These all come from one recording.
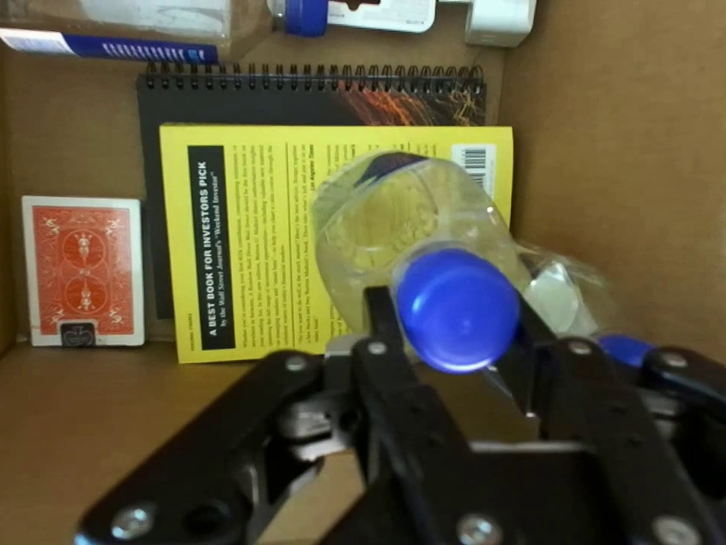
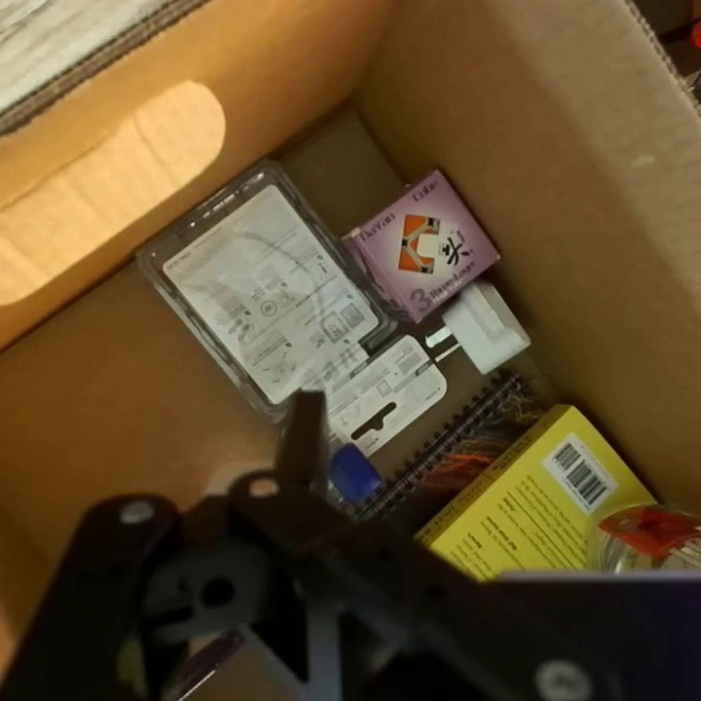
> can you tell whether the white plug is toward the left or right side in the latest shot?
right
